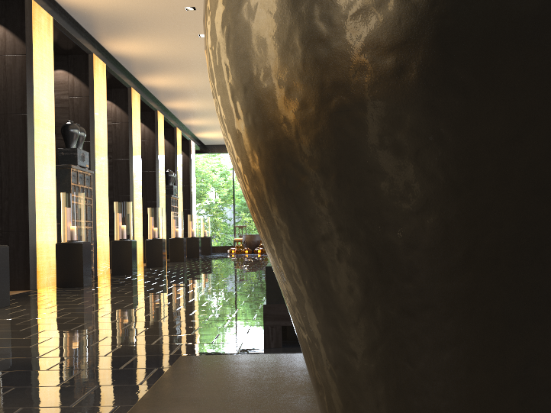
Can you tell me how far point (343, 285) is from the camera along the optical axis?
267 millimetres

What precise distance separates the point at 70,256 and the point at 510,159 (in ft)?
33.5

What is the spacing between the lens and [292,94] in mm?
253

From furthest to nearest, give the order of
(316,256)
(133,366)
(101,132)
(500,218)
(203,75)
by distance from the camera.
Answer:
(203,75)
(101,132)
(133,366)
(316,256)
(500,218)

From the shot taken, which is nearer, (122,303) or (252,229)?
(122,303)

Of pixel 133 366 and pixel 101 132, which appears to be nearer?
pixel 133 366

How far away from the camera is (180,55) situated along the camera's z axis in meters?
13.9

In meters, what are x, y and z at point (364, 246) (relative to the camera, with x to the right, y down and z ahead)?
(0.03, 0.01, 0.25)

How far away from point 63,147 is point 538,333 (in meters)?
13.1

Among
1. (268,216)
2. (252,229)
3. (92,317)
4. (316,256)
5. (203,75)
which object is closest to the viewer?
(316,256)

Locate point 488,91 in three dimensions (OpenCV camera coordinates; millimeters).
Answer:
(67, -36, 211)

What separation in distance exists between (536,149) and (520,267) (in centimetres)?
4

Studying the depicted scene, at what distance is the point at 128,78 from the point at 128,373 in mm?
12784

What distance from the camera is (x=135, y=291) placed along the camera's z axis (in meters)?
8.96

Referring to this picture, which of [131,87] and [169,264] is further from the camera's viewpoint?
[169,264]

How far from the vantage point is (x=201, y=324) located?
17.8 feet

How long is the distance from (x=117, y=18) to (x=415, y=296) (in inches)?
473

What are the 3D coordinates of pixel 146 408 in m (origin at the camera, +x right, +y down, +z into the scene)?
(-0.15, 0.24, 0.80)

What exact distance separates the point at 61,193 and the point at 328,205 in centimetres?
1033

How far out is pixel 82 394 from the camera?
3.10 meters

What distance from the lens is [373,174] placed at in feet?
0.78

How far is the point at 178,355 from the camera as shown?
13.3 feet

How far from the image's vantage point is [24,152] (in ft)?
31.8
